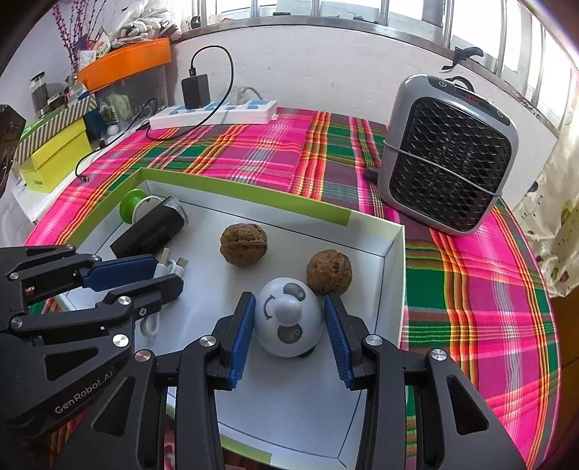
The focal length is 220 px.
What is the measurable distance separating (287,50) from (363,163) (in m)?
0.34

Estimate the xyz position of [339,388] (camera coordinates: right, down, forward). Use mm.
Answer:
(28, 80, 101)

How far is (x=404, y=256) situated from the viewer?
115 millimetres

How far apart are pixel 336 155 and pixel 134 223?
232 mm

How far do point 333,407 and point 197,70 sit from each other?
0.66 m

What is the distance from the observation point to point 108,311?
0.07 m

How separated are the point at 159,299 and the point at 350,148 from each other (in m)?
0.29

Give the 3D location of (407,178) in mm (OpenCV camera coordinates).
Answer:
(99, -54, 160)

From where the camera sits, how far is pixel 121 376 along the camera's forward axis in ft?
0.16

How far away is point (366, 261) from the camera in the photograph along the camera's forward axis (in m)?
0.15

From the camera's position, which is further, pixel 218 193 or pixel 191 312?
pixel 218 193

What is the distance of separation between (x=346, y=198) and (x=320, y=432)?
0.19 meters

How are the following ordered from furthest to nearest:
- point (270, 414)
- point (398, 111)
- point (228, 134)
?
1. point (228, 134)
2. point (398, 111)
3. point (270, 414)

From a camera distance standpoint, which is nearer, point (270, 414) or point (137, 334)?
point (270, 414)

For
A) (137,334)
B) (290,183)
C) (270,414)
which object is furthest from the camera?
(290,183)

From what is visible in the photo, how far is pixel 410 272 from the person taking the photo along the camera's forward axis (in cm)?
15.2

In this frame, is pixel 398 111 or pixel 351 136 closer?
pixel 398 111

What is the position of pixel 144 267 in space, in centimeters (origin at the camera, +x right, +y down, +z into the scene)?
(-9.9, 1.7, 13.0)

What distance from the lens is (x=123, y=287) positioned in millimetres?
92

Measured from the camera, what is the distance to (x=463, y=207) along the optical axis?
144mm

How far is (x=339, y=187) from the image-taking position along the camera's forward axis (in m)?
0.22

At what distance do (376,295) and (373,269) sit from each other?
0.067 feet

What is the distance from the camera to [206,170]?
0.23m
